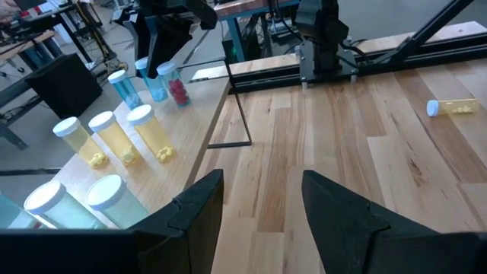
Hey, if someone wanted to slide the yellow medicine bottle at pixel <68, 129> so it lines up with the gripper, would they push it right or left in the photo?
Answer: right
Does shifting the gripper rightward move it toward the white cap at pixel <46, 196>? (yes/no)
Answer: No
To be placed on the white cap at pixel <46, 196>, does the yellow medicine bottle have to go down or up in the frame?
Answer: down
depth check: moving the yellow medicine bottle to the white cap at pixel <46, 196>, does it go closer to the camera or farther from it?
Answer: closer
